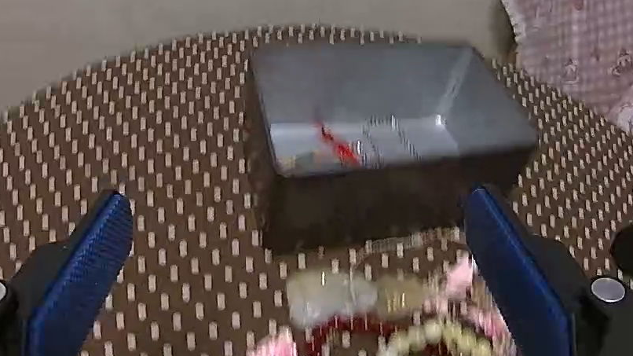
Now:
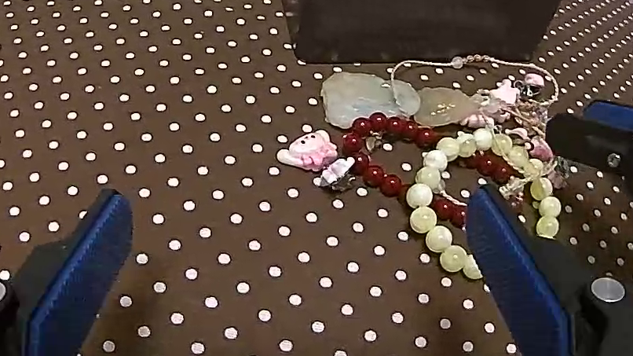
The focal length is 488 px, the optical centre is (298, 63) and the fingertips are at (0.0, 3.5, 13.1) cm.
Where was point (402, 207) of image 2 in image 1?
out of view
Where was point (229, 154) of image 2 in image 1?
[204, 354]
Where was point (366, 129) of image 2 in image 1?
[325, 330]
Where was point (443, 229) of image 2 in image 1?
out of view
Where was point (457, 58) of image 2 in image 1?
[418, 234]
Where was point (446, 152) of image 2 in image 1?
[397, 350]
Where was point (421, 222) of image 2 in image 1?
out of view
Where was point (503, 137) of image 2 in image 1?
[453, 327]
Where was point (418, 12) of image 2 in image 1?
[378, 199]
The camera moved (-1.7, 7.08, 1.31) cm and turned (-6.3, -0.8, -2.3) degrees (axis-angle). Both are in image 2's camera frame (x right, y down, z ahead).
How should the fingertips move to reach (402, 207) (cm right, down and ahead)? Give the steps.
In image 1: out of view, so can't triangulate
Estimated depth ≈ 17.5 cm
Right of the camera ≈ 3.9 cm
Down from the camera ≈ 5.4 cm
From the fingertips = (right, down, depth) - fingertips = (3.9, 5.4, 17.5) - (0.0, 3.5, 13.1) = (3.9, 1.9, 4.4) cm
If I closed now, would that point be between the fingertips? no
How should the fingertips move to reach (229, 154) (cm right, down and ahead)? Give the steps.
In image 1: (204, 354)
Lens distortion: too large to triangulate
Estimated depth ≈ 18.2 cm
Right of the camera = (x - centre x) · depth / focal length = (229 - 298) · 18.2 / 488 = -2.6 cm
Down from the camera = (y - centre y) · depth / focal length = (154 - 63) · 18.2 / 488 = 3.4 cm
From the fingertips = (right, down, depth) - fingertips = (-2.6, 3.4, 18.2) - (0.0, 3.5, 13.1) = (-2.6, -0.1, 5.1) cm
If I closed now, would that point be between the fingertips? no
